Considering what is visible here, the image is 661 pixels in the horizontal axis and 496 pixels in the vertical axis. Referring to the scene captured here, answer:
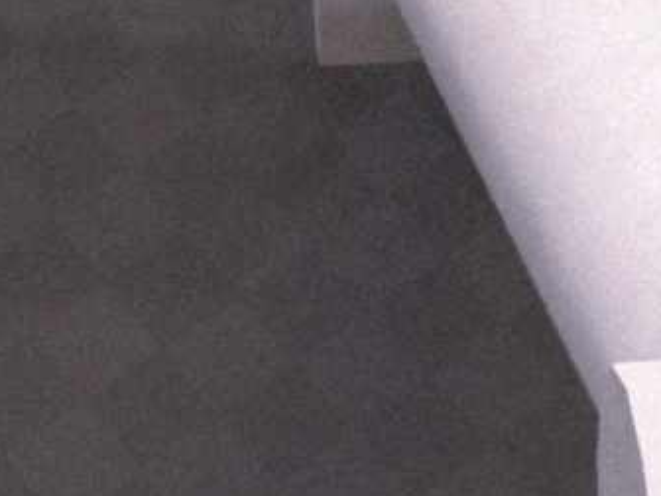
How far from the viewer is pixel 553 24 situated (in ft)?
1.85

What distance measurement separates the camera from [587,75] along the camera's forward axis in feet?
1.78

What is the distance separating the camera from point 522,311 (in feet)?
3.14

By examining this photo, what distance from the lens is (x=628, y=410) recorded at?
0.42 m

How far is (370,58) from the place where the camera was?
2.264 ft
